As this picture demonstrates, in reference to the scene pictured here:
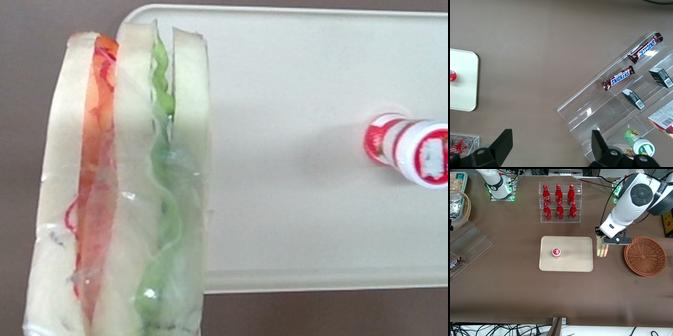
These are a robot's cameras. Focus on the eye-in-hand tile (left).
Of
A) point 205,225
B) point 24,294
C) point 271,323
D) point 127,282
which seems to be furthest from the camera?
point 271,323

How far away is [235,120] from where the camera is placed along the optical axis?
46.6 cm

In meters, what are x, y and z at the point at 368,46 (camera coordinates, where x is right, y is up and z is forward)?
(0.130, 0.111, 0.476)

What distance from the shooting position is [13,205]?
44.5 centimetres

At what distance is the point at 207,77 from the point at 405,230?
0.408 m

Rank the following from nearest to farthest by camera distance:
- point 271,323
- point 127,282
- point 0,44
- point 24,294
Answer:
1. point 127,282
2. point 0,44
3. point 24,294
4. point 271,323

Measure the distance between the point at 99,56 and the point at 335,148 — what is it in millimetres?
360

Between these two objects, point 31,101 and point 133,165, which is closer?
point 133,165

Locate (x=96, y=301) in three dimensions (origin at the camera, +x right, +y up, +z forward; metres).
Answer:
(-0.029, -0.030, 0.114)

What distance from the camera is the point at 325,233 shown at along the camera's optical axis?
50.9 centimetres

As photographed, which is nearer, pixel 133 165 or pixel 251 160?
pixel 133 165

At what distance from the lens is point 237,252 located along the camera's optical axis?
0.495 m

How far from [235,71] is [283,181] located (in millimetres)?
113

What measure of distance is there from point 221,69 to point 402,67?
0.169m

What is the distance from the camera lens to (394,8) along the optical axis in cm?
47.5

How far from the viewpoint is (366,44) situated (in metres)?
0.475

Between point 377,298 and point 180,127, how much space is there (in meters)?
0.442

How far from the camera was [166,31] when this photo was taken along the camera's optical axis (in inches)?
17.06

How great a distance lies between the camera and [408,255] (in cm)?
53.2

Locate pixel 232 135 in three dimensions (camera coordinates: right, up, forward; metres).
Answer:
(0.006, 0.030, 0.468)

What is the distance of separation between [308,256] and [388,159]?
122 millimetres

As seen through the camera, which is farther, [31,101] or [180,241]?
[31,101]

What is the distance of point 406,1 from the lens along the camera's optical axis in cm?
47.6
